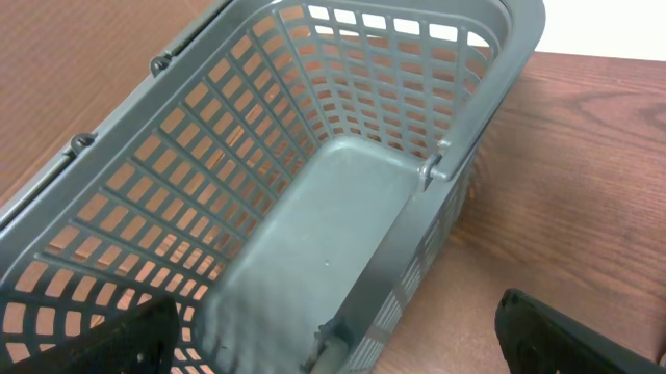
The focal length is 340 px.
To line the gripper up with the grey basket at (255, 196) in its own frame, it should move 11.2 centimeters left and 14.6 centimeters down.
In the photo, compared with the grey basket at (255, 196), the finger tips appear lower.
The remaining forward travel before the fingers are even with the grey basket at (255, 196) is 34.6 centimeters.
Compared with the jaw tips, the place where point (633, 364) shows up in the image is lower.
